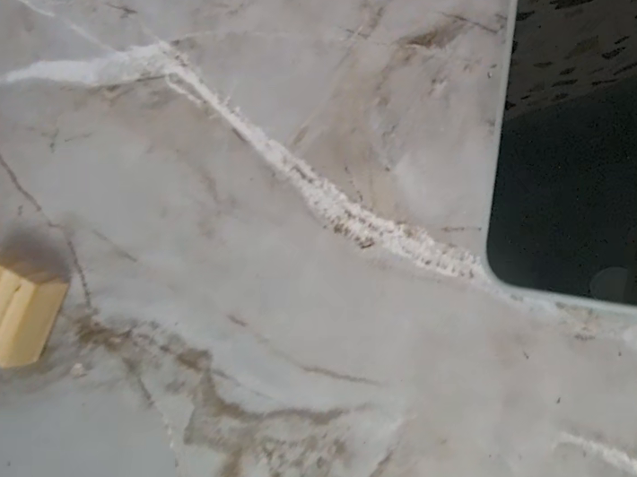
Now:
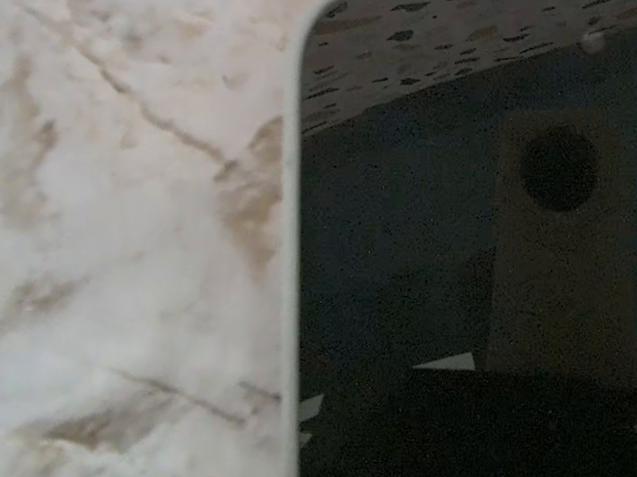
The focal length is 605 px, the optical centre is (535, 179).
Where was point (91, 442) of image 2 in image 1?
[428, 44]
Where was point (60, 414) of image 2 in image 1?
[415, 33]
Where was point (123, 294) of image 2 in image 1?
out of view
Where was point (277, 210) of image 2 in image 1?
out of view
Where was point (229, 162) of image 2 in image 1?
out of view
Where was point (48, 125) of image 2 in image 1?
out of view
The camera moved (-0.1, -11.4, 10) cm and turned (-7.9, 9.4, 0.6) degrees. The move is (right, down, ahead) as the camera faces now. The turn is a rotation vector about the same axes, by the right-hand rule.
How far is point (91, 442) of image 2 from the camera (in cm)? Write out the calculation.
Match in image 1: (428, 44)
Lens distortion: small, but non-square pixels can throw off triangulation
Depth ≈ 9.9 cm
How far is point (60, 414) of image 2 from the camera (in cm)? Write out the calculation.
Match in image 1: (415, 33)
Lens distortion: small, but non-square pixels can throw off triangulation
Depth ≈ 9.9 cm
